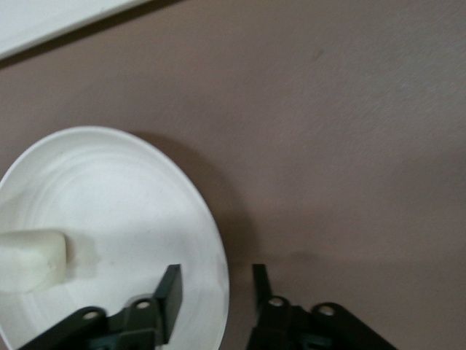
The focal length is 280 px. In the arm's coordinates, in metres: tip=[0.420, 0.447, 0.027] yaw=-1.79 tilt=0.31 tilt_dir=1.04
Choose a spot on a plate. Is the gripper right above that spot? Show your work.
Plate: pixel (133, 218)
Where the gripper would land: (219, 275)
Offset right in the picture: about -0.065 m
Offset up in the picture: about 0.031 m
Picture right, in the arm's axes = (cos(yaw), sin(yaw)) = (cos(-1.79), sin(-1.79)) = (-0.217, -0.976)
Picture up, in the arm's axes = (-sin(yaw), cos(yaw)) = (0.976, -0.217)
Move = offset right * picture right + offset up * picture up = -0.065 * (-0.217, -0.976) + 0.031 * (0.976, -0.217) = (0.044, 0.057) m
Target = tip + move = (0.420, 0.447) + (0.044, 0.057) = (0.464, 0.504) m
Length of the move = sqrt(0.044^2 + 0.057^2) = 0.072 m
Lined up (within 0.02 m)? 0.072 >= 0.02, so no
